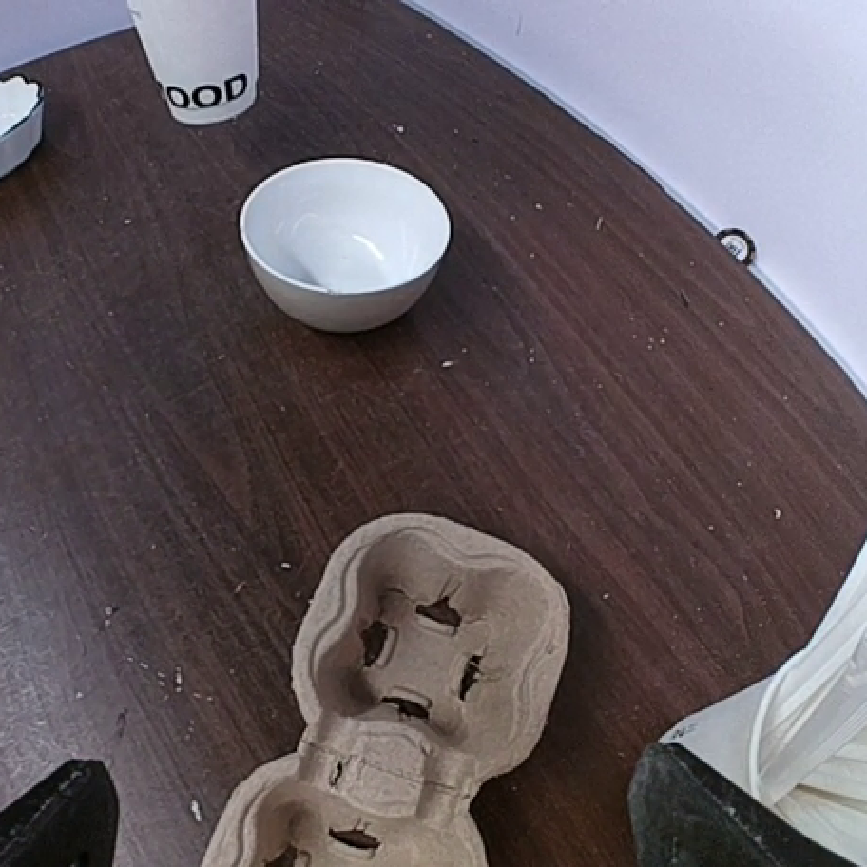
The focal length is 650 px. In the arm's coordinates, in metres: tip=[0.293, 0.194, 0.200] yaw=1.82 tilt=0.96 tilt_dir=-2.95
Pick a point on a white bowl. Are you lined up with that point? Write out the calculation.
White bowl: pixel (345, 236)
Spot straight below the gripper: (344, 803)
Gap right in the picture ≈ -0.002 m
Gap up in the picture ≈ 0.318 m
Picture right, in the arm's axes = (cos(yaw), sin(yaw)) = (cos(1.82), sin(1.82)) = (-0.247, 0.969)
Picture up, in the arm's axes = (-sin(yaw), cos(yaw)) = (-0.969, -0.247)
Move = gap right × picture right + gap up × picture up = -0.002 × (-0.247, 0.969) + 0.318 × (-0.969, -0.247) = (-0.308, -0.080) m
New position = tip + move = (0.293, 0.194) + (-0.308, -0.080) = (-0.015, 0.114) m
Length of the move = √((-0.308)² + (-0.080)²) = 0.318 m
Lined up (within 0.02 m)? 0.318 ≥ 0.02, so no
